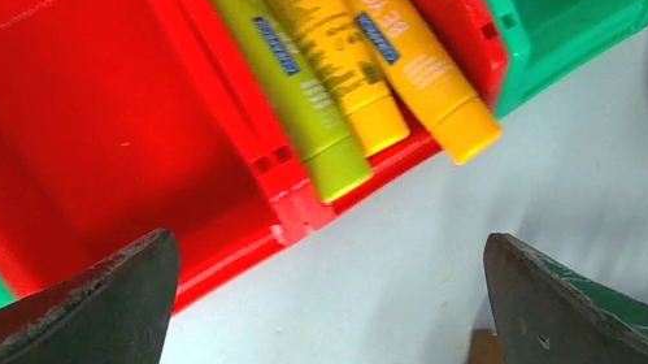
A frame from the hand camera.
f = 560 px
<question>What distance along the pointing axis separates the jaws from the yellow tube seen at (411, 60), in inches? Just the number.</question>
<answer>5.6</answer>
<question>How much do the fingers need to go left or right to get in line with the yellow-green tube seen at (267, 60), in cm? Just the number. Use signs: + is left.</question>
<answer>+2.9</answer>
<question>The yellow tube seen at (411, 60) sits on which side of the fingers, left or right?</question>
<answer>right</answer>
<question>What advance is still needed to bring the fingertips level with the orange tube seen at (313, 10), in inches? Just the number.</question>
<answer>6.2</answer>
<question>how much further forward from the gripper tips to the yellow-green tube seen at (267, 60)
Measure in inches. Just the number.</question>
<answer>5.0</answer>
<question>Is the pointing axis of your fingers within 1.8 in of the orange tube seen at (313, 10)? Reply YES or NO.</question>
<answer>YES</answer>
